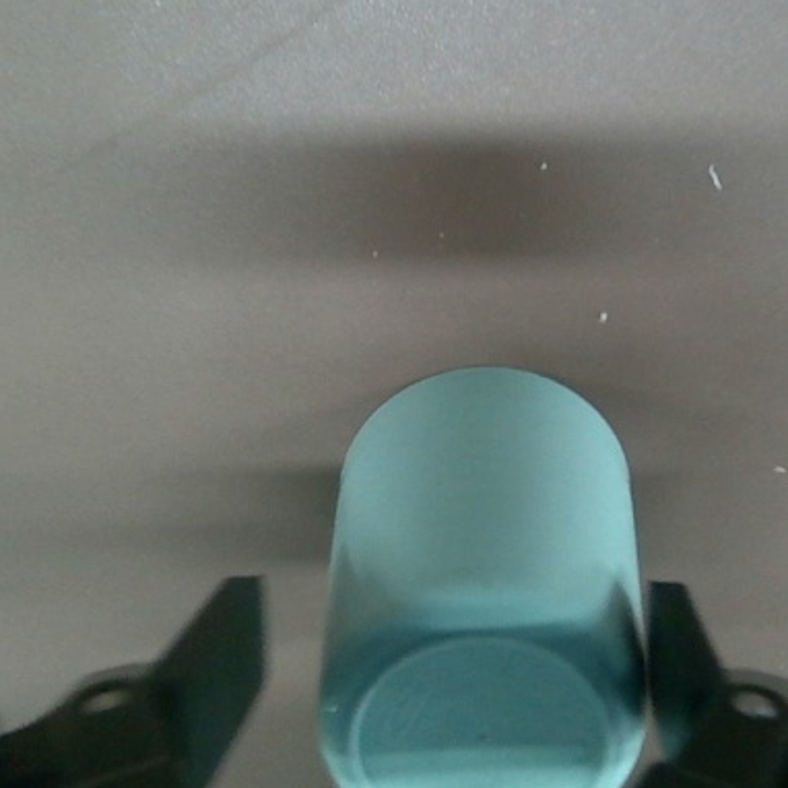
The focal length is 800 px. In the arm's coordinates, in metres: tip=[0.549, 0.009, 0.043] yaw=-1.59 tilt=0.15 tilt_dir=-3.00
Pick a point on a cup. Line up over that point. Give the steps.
Cup: at (479, 506)
Where the gripper would land: (462, 613)
Error right in the picture ≈ 0.004 m
Error up in the picture ≈ 0.028 m
Picture right, in the arm's axes = (cos(yaw), sin(yaw)) = (cos(-1.59), sin(-1.59)) = (-0.019, -1.000)
Picture up, in the arm's axes = (-sin(yaw), cos(yaw)) = (1.000, -0.019)
Move = error right · picture right + error up · picture up = 0.004 · (-0.019, -1.000) + 0.028 · (1.000, -0.019) = (0.028, -0.005) m
Target = tip + move = (0.549, 0.009) + (0.028, -0.005) = (0.577, 0.004) m
Distance to move = √(0.028² + (-0.005)²) = 0.028 m
Lined up before moving (within 0.02 m)? 0.028 ≥ 0.02, so no
